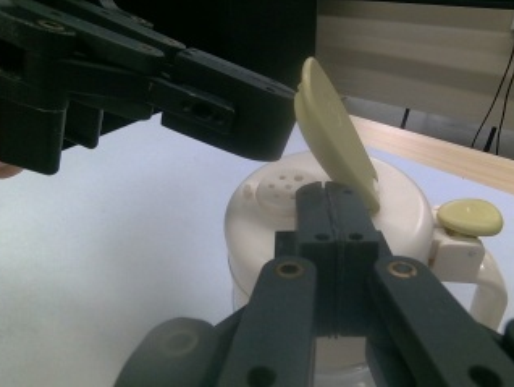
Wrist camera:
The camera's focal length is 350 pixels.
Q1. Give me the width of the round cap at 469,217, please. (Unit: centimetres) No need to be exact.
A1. approximately 2 centimetres

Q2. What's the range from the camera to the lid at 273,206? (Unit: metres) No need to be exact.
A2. approximately 0.11 metres

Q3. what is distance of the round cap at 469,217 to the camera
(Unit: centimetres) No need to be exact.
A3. approximately 12 centimetres

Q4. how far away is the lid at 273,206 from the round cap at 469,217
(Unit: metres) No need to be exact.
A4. approximately 0.07 metres

